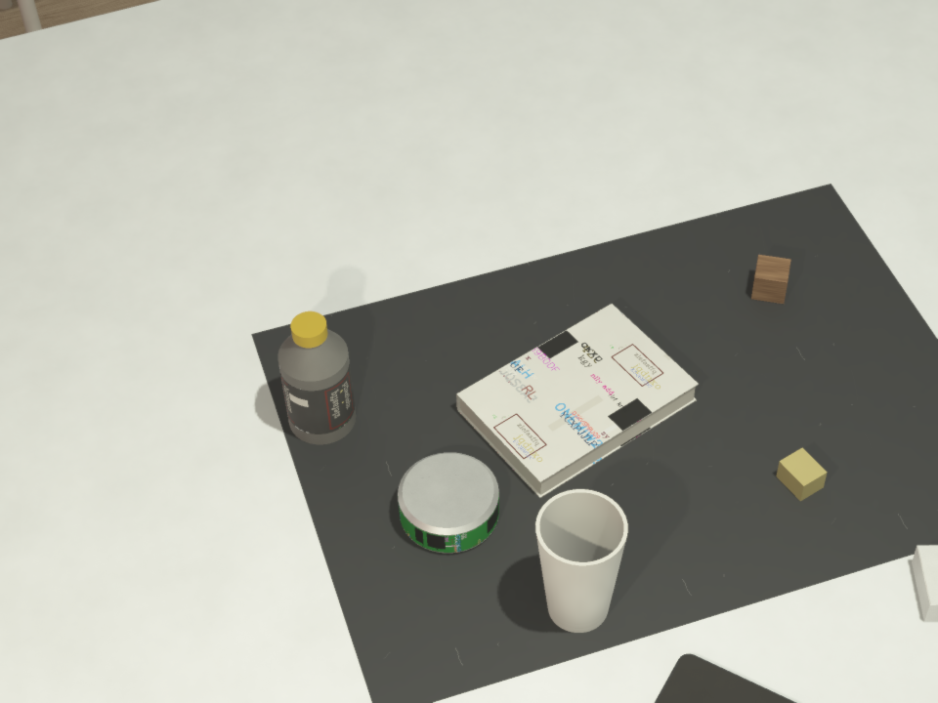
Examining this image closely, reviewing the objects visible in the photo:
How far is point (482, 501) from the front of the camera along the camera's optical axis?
1.39 meters

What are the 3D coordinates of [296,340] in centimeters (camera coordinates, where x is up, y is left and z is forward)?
(0.9, 14.4, 139.6)

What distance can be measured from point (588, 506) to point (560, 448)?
0.14 metres

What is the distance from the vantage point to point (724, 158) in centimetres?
170.0

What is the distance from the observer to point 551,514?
4.258 feet

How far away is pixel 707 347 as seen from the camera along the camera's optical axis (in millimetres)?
1537

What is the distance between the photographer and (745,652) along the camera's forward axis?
1.33 meters

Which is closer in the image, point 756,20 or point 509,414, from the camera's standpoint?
point 509,414

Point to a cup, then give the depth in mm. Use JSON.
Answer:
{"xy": [580, 539], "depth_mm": 1334}

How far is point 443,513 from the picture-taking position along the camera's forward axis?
138.2cm

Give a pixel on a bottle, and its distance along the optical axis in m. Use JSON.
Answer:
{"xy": [317, 381], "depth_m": 1.409}

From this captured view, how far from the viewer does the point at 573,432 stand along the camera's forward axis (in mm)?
1448

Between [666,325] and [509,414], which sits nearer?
[509,414]

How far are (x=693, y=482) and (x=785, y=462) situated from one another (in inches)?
3.15

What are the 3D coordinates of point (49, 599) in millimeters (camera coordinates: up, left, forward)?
(-206, 347, 1379)

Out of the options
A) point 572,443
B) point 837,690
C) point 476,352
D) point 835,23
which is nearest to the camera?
point 837,690

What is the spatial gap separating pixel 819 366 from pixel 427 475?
1.253ft

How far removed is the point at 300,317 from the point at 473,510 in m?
0.22

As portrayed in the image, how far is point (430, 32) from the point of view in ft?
6.05
